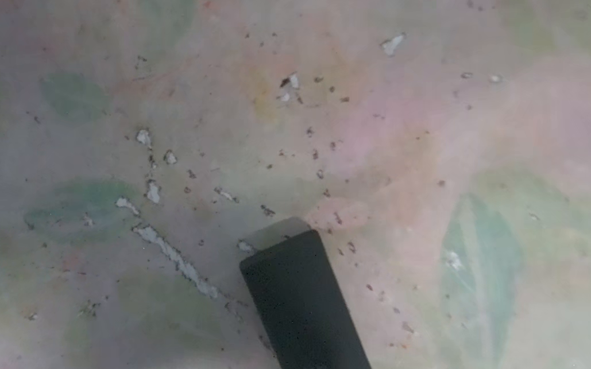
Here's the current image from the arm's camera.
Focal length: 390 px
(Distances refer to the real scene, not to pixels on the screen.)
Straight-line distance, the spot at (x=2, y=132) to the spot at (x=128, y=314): 6.4 centimetres.
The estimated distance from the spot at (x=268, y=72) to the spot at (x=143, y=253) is 6.3 centimetres.
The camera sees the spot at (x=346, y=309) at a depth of 11.4 centimetres.
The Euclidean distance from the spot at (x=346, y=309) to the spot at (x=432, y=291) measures 2.9 centimetres.
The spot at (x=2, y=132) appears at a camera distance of 10.1 centimetres.
